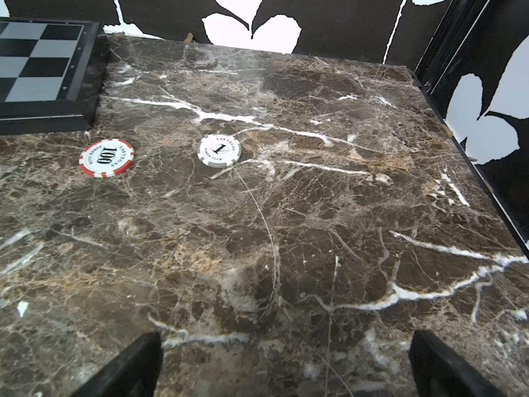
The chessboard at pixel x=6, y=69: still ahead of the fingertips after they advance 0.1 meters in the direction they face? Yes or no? yes
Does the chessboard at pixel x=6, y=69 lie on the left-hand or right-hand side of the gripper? left
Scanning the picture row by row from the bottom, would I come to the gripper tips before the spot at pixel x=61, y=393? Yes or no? no
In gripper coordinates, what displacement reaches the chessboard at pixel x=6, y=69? 0.239 meters left, 0.087 meters up, 0.175 meters forward
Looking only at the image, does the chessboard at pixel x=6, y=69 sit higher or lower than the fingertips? higher
